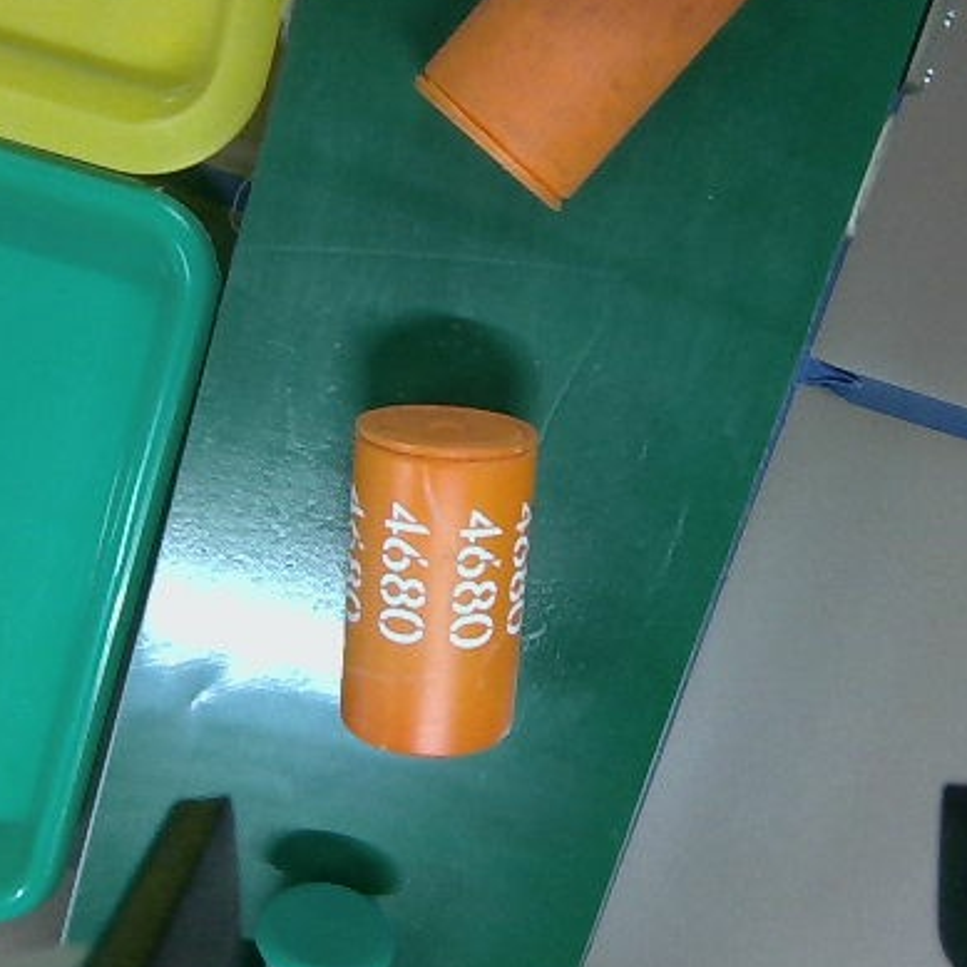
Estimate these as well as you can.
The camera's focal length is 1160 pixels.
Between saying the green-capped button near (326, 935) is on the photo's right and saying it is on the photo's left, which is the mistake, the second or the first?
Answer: The first.
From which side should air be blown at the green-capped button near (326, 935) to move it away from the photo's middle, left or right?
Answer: Right.
